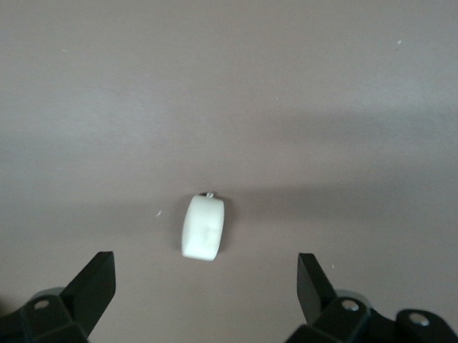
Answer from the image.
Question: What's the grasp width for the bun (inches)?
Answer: ~1.6 in.

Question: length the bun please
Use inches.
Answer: ~2.7 in.

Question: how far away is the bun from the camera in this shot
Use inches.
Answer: ~11.9 in.

